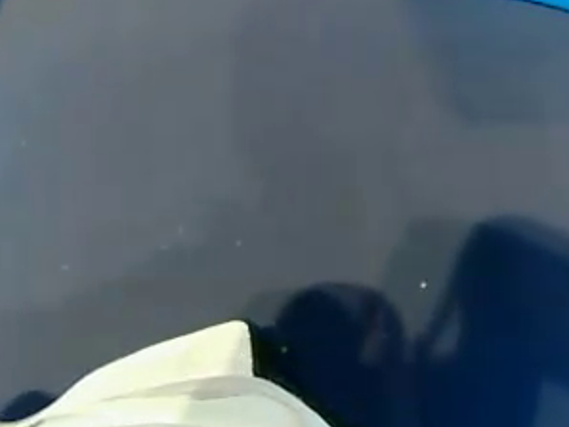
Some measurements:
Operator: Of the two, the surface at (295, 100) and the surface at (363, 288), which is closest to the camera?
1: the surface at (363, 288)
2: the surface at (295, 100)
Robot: 1
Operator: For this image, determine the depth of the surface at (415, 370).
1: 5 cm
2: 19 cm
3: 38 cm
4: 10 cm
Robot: 2
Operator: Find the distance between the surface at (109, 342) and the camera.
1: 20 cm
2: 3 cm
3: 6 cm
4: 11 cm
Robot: 1
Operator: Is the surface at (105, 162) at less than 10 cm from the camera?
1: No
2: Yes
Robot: 1
